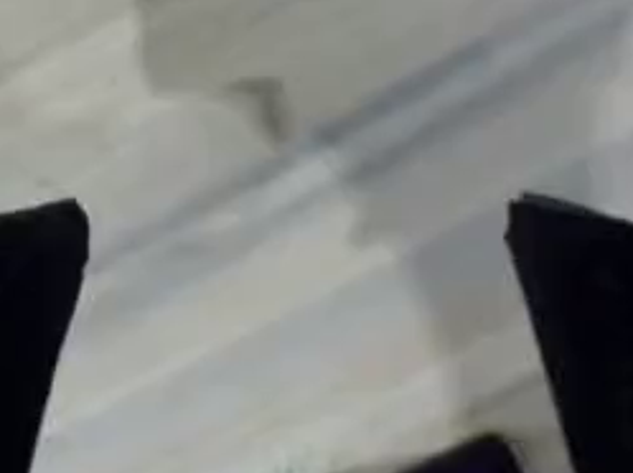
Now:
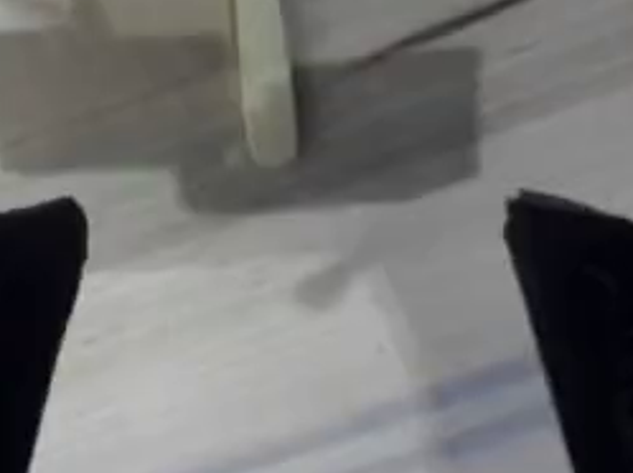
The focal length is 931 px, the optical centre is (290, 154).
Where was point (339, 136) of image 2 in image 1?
out of view
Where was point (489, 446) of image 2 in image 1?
[424, 151]
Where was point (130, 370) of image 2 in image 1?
[143, 105]
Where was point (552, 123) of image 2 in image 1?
out of view
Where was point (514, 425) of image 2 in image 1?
[440, 130]
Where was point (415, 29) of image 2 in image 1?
out of view
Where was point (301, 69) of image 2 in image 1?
out of view
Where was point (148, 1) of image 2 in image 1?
out of view
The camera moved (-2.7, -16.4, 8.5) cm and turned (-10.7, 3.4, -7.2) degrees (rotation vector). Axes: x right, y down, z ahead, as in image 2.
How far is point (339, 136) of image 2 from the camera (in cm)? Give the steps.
Match in image 1: out of view, so can't triangulate
Depth ≈ 24.8 cm
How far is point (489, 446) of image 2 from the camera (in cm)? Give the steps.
Match in image 1: (424, 151)
Lens distortion: small
Without the rotation = (424, 151) rotated by (10.7, -3.4, 7.2) degrees = (380, -10)
Parallax in y = -10 - 446 = -456 px
Pixels from centre = -10 - 154 = -164 px
Depth = (focal length * move down - pixels from centre * move ahead) / parallax = (931 * (-16.4) - (-164) * 8.5) / (-456) = (-15268.4 - (-1394)) / (-456) = -13874.4 / (-456) = 30.4 cm
